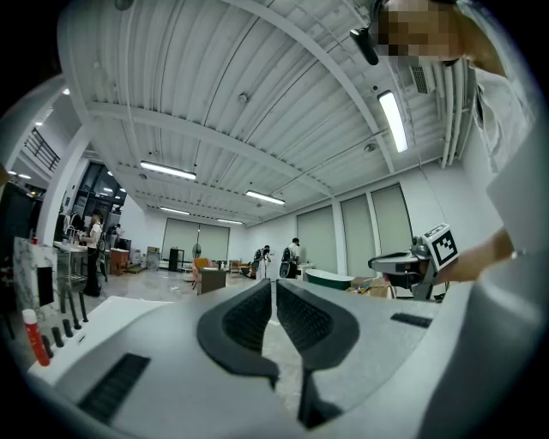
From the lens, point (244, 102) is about 1325 millimetres away.
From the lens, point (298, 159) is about 2535 millimetres away.
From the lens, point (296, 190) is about 3859 millimetres away.
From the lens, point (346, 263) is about 3158 millimetres away.
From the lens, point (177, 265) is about 5288 millimetres away.
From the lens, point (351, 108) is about 1329 millimetres away.
